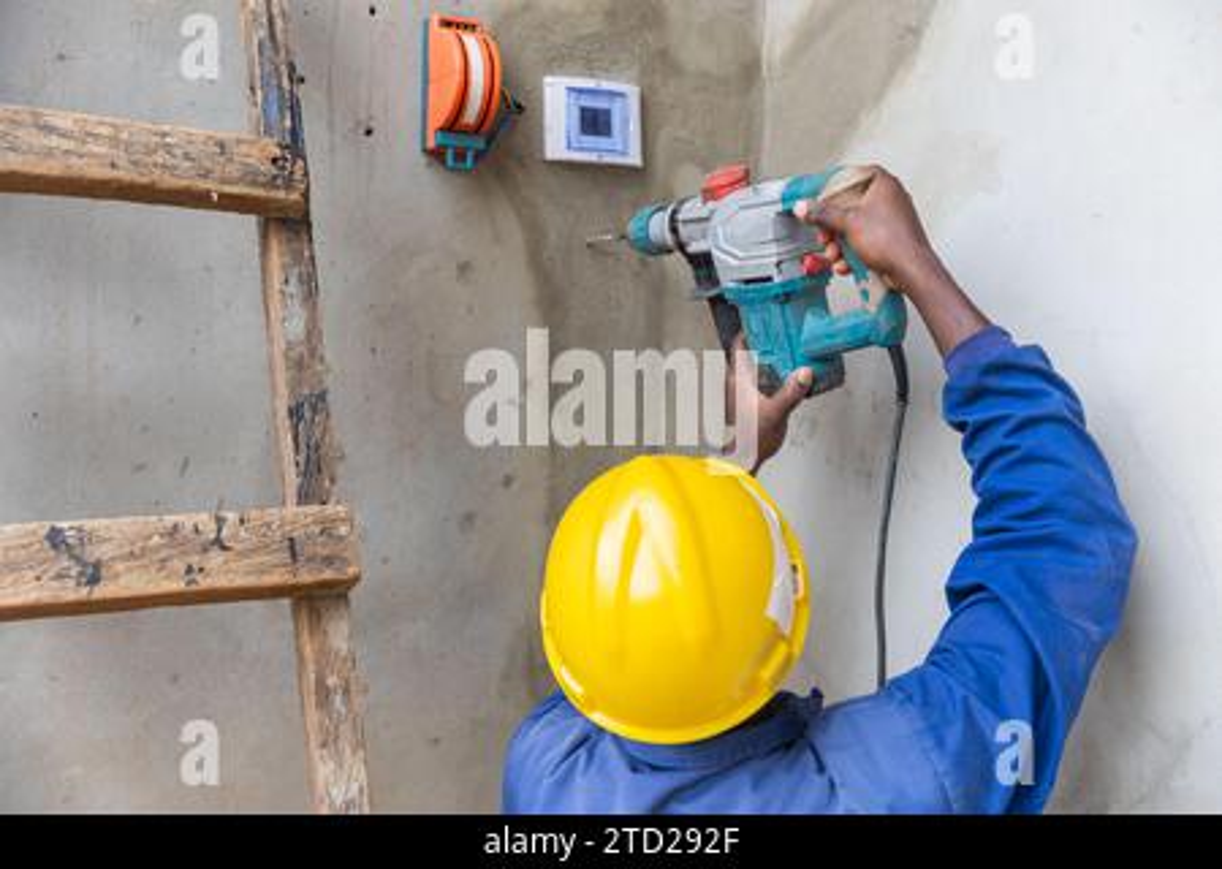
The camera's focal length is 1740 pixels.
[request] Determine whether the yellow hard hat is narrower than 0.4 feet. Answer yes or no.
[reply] no
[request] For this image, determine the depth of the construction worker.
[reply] ~5.0 feet
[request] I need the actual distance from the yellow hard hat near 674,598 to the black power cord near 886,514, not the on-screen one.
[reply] ~1.5 feet
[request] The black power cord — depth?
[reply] ~6.1 feet
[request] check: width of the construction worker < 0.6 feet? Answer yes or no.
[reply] no
